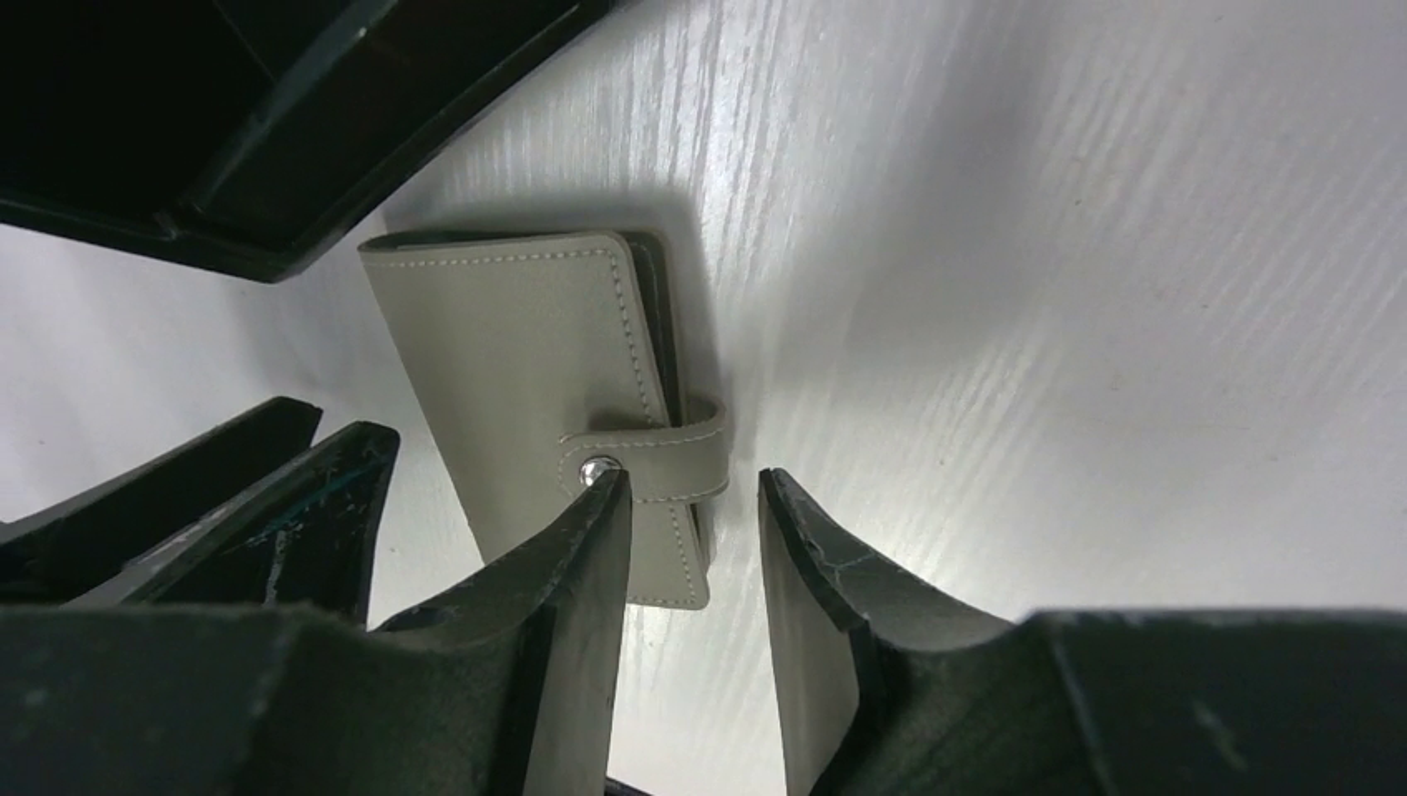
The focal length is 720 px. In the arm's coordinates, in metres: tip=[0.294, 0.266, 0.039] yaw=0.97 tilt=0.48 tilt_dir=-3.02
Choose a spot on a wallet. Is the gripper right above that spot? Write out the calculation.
Wallet: pixel (530, 319)
Where the gripper would land: (711, 448)
Error right in the image: about -0.041 m
Error up in the image: about 0.026 m
Image right, in the arm's axes = (cos(yaw), sin(yaw)) = (cos(0.97), sin(0.97)) = (0.565, 0.825)
Image up, in the arm's axes = (-sin(yaw), cos(yaw)) = (-0.825, 0.565)
Move = error right * image right + error up * image up = -0.041 * (0.565, 0.825) + 0.026 * (-0.825, 0.565) = (-0.045, -0.019) m
New position = tip + move = (0.294, 0.266) + (-0.045, -0.019) = (0.249, 0.247) m
Distance to move = sqrt((-0.045)^2 + (-0.019)^2) = 0.049 m
Lined up (within 0.02 m)? 0.049 >= 0.02, so no
